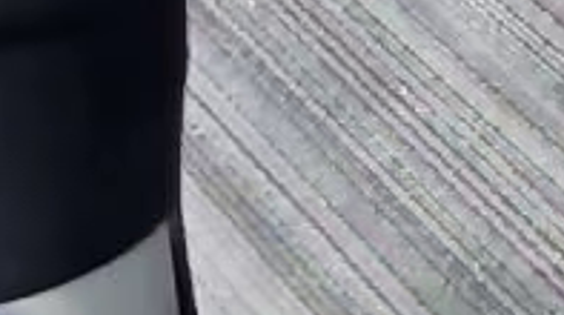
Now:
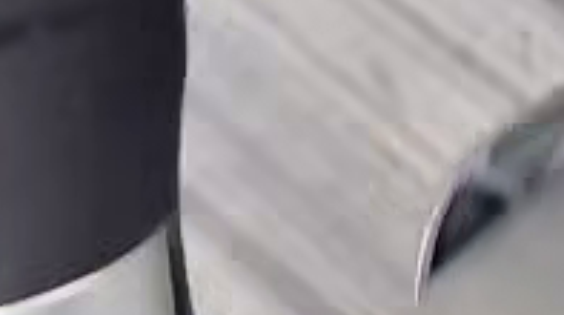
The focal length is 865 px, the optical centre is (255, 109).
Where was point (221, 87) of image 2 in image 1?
[333, 96]
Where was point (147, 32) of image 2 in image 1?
on the gripper
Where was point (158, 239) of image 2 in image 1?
on the gripper
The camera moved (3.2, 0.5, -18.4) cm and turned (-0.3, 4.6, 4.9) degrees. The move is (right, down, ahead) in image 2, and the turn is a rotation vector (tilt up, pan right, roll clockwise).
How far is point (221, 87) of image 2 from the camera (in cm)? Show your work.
Match in image 1: (333, 96)
Lens distortion: small
Without the rotation = (333, 96) rotated by (0.3, -4.6, -4.9) degrees = (262, 88)
Shift in x = 262 - 221 = 41 px
Pixels from centre = 262 - 255 = 7 px
Depth = (focal length × move right - pixels from centre × move ahead) / shift = (865 × 3.2 - 7 × (-18.4)) / 41 = (2768 - (-128.8)) / 41 = 2896.8 / 41 = 70.7 cm
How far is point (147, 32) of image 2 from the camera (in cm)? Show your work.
Match in image 1: it moves with the camera, so can't triangulate
Depth ≈ 6.2 cm
